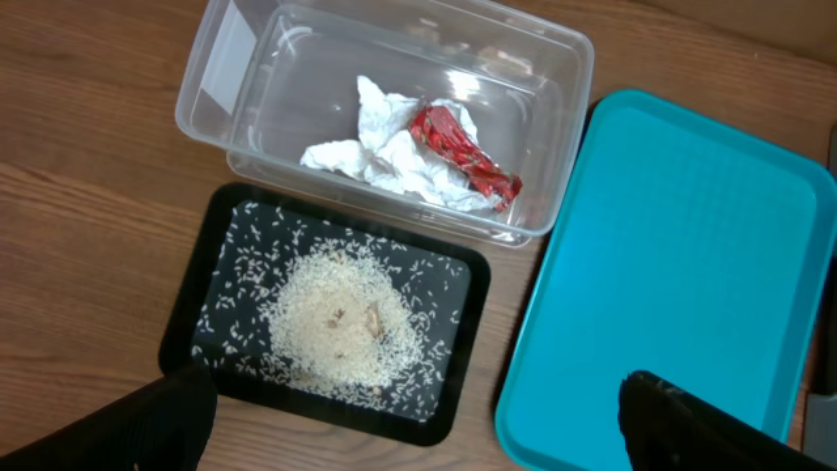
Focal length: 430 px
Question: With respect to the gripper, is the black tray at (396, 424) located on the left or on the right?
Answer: left

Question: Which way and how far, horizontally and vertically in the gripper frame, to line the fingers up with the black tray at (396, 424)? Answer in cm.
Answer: left: 2.2 cm, down: 27.8 cm

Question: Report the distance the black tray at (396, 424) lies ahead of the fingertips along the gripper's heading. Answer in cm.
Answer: 22.3 cm

